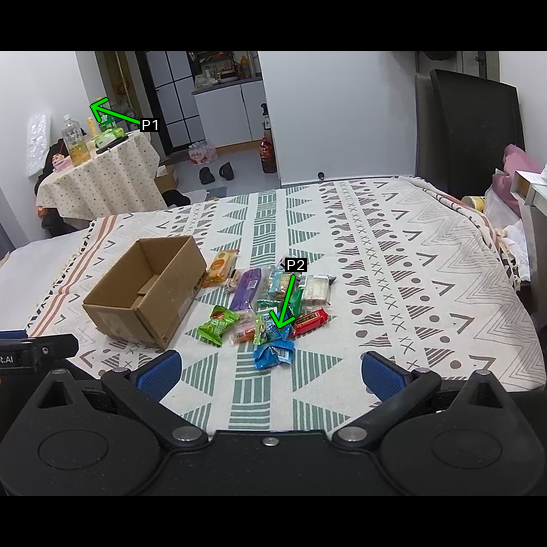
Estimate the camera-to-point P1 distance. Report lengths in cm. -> 136.9cm
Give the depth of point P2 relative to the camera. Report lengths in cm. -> 40.1cm
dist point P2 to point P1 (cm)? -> 199.1cm
